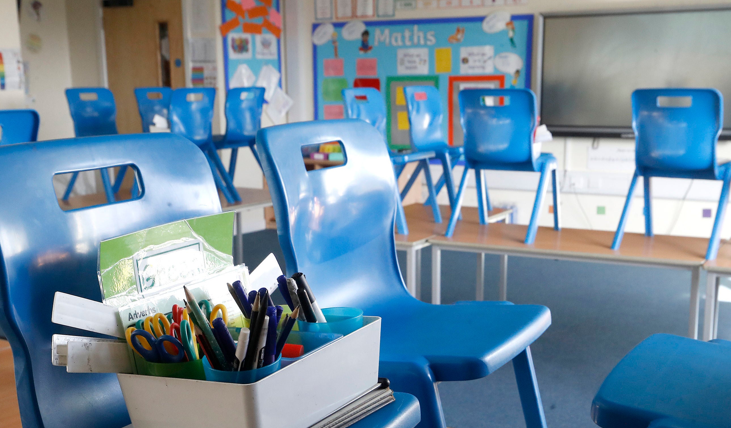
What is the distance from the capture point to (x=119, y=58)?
719 cm

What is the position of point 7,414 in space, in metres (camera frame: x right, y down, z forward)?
(-0.64, 0.36, 1.35)

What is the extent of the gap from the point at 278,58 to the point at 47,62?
2194 mm

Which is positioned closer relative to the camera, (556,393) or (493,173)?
(556,393)

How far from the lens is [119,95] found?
7.26 meters

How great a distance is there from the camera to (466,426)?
8.41 feet

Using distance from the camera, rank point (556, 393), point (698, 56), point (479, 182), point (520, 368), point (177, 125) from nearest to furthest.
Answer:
point (520, 368) < point (556, 393) < point (479, 182) < point (177, 125) < point (698, 56)

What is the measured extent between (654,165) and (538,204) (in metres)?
0.51

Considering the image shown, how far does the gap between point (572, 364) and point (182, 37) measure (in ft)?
16.0

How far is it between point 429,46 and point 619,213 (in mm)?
2117

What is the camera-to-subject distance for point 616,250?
2927mm

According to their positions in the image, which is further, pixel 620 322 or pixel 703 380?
pixel 620 322

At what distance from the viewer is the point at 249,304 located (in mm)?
786

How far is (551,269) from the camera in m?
5.08

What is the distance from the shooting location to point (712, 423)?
36.9 inches

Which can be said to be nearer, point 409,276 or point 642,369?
point 642,369

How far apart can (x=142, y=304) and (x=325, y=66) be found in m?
6.41

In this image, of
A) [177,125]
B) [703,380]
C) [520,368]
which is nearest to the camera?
[703,380]

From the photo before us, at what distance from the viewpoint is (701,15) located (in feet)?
17.9

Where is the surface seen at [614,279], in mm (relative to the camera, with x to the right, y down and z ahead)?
(1583, 416, 4756)

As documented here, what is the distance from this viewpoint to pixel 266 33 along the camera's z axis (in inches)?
275

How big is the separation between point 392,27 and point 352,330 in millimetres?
6063

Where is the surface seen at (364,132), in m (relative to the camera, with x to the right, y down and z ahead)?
(0.00, -0.16, 1.47)
